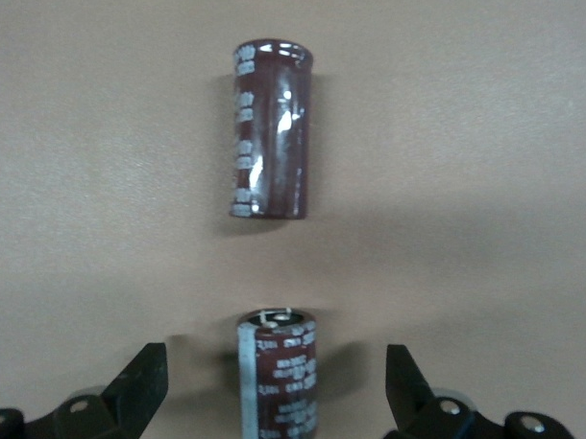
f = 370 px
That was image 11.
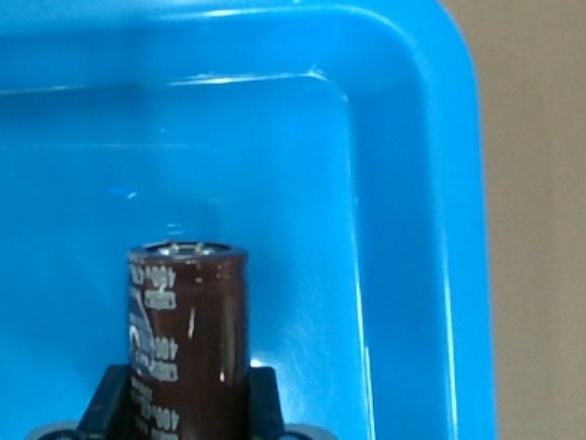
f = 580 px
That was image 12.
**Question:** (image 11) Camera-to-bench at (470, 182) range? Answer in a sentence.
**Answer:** Looking through the camera, the bench at (470, 182) is about 160 mm away.

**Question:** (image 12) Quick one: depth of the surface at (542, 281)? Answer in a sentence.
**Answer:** The surface at (542, 281) sits 197 mm from the camera.

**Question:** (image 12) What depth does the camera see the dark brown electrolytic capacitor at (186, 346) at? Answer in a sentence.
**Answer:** From where the picture was taken, the dark brown electrolytic capacitor at (186, 346) is about 126 mm away.

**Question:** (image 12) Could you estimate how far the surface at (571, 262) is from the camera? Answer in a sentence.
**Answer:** The surface at (571, 262) appears at a camera distance of 199 mm.

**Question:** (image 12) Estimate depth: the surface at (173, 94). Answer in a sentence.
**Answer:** Judging by eye, the surface at (173, 94) is 157 mm from the camera.

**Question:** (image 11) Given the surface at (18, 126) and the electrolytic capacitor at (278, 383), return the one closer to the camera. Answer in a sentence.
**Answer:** When the surface at (18, 126) and the electrolytic capacitor at (278, 383) are compared by distance to the camera, the closer is the electrolytic capacitor at (278, 383).

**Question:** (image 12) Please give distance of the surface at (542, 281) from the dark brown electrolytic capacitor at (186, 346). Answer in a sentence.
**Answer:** The actual distance between the surface at (542, 281) and the dark brown electrolytic capacitor at (186, 346) is close to 125 mm.

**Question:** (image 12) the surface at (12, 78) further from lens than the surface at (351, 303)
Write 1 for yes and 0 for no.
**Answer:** 0

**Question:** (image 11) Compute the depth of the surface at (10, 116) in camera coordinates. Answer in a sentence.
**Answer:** The scene depth at the surface at (10, 116) is 150 mm.

